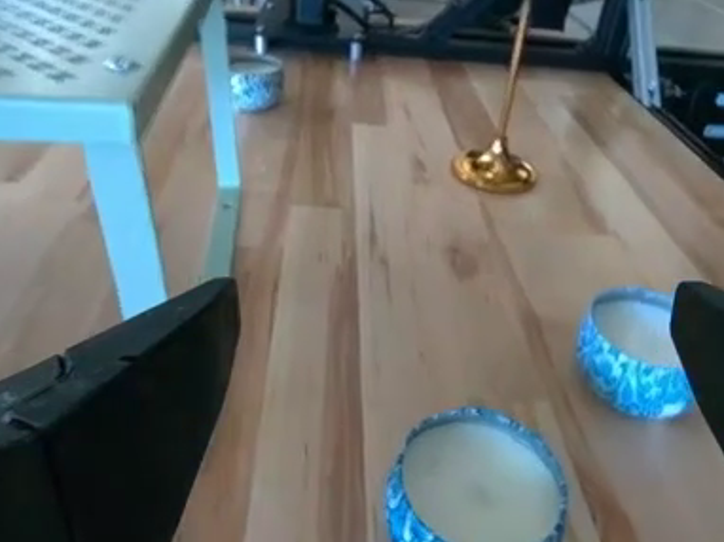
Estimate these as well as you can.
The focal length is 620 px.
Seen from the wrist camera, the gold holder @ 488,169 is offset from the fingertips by 5.5 centimeters right.
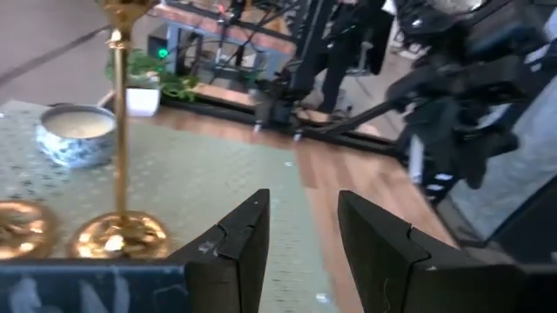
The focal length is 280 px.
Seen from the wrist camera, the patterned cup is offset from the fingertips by 19.1 centimeters left.
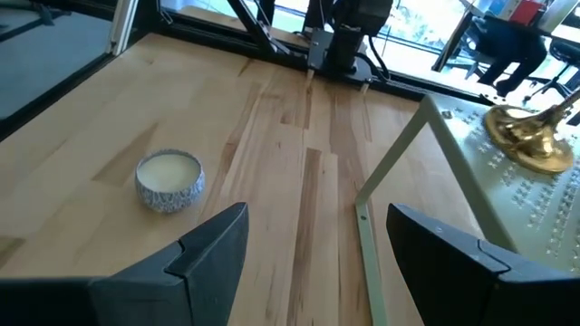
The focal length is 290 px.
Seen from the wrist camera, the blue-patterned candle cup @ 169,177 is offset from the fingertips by 13.1 centimeters left.
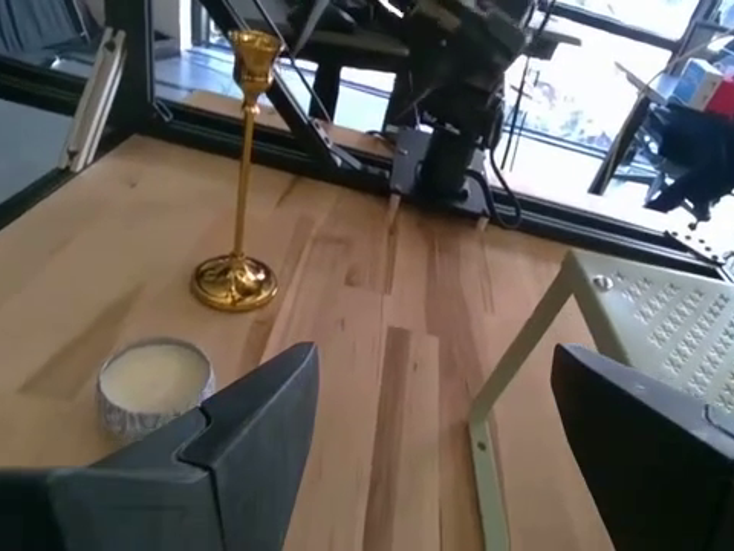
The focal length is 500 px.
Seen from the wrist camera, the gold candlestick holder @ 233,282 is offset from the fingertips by 14.0 centimeters left.
